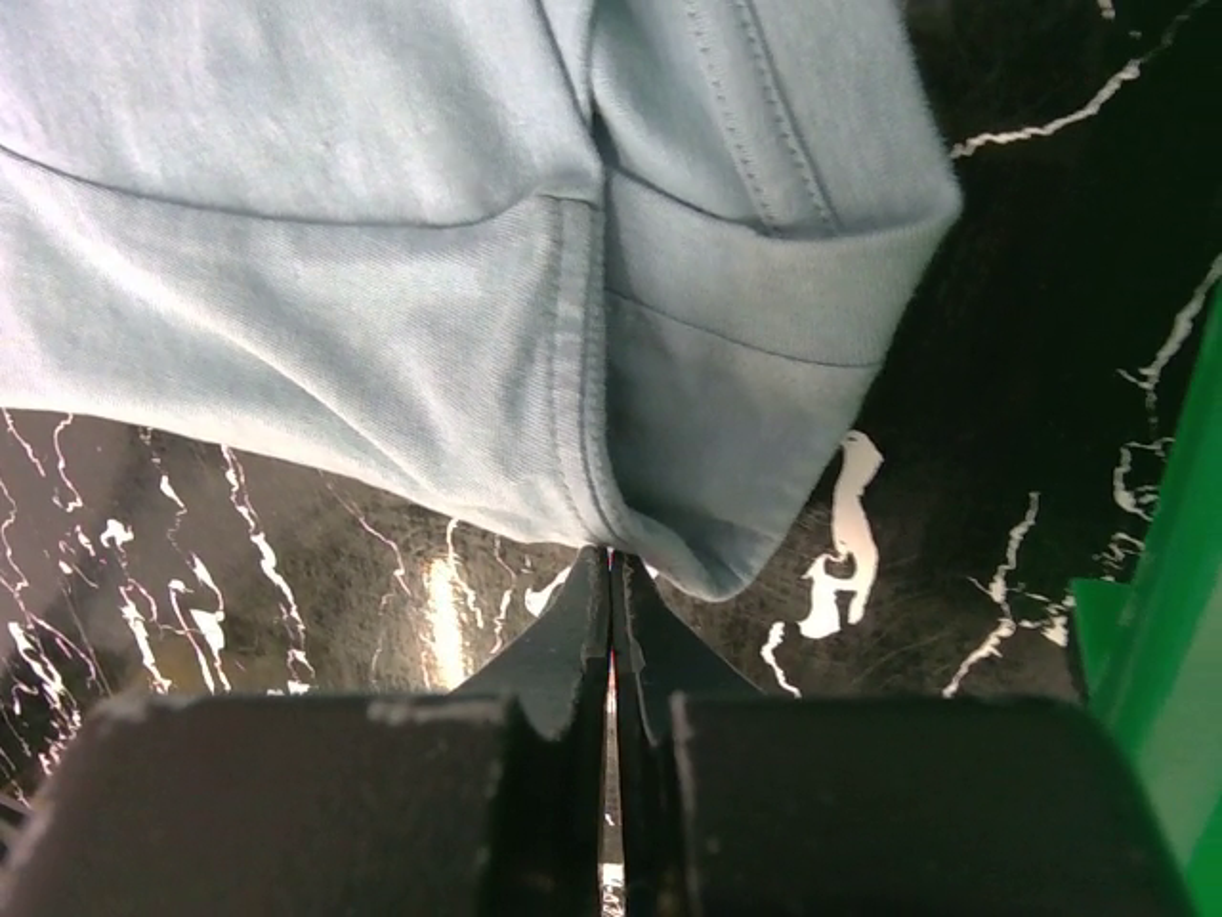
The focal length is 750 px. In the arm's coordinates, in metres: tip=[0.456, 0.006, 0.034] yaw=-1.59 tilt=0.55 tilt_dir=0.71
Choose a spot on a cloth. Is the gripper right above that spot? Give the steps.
Cloth: at (548, 268)
Going straight down, the gripper lands at: (653, 505)
Gap right in the picture ≈ -0.013 m
Gap up in the picture ≈ 0.056 m
Picture right, in the arm's axes = (cos(yaw), sin(yaw)) = (cos(-1.59), sin(-1.59)) = (-0.019, -1.000)
Picture up, in the arm's axes = (-sin(yaw), cos(yaw)) = (1.000, -0.019)
Move = gap right × picture right + gap up × picture up = -0.013 × (-0.019, -1.000) + 0.056 × (1.000, -0.019) = (0.056, 0.012) m
New position = tip + move = (0.456, 0.006) + (0.056, 0.012) = (0.512, 0.018) m
Distance to move = √(0.056² + 0.012²) = 0.057 m
Lined up (within 0.02 m)? 0.057 ≥ 0.02, so no
